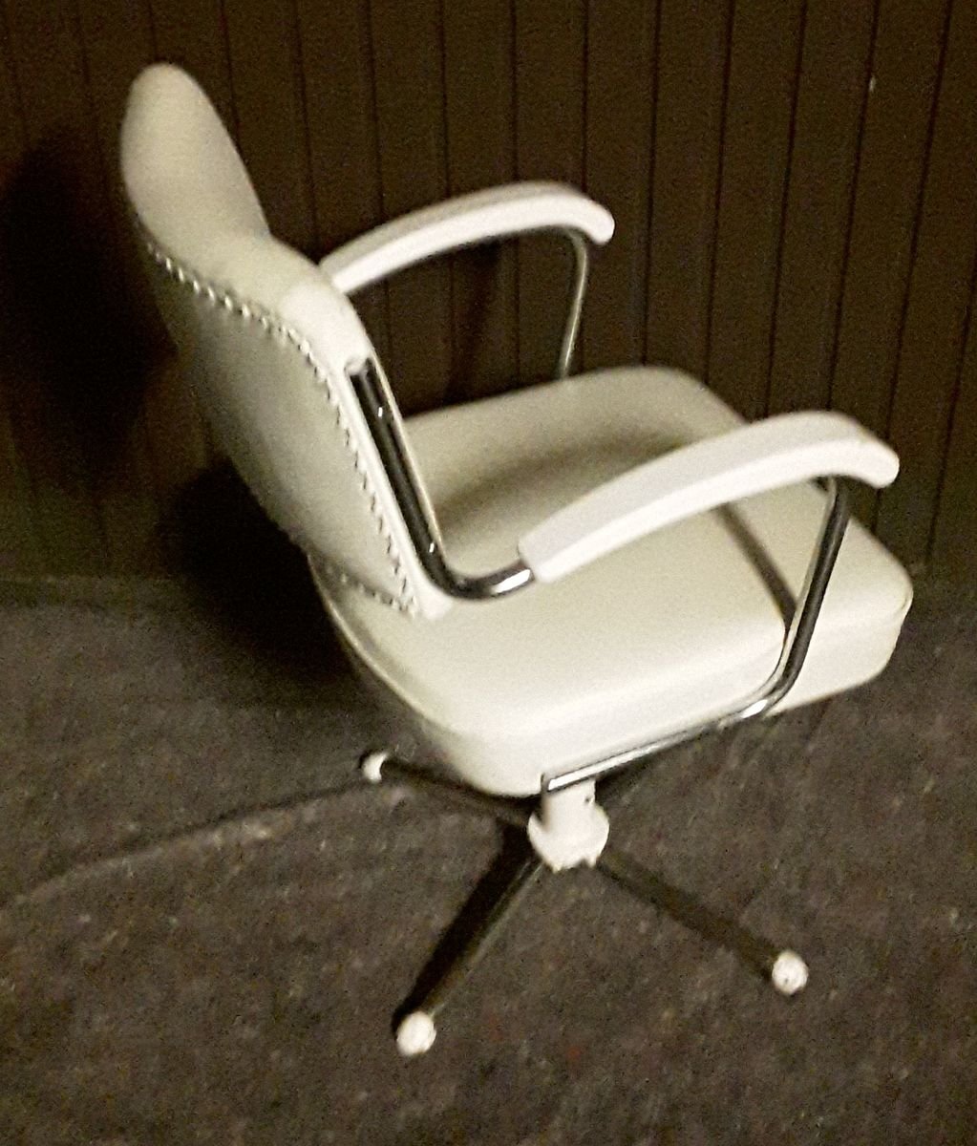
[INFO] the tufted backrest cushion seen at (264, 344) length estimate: 46 cm
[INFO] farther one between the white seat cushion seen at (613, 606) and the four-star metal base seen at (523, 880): The four-star metal base
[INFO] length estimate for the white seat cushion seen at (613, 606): 51 cm
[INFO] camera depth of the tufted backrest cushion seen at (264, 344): 150 cm
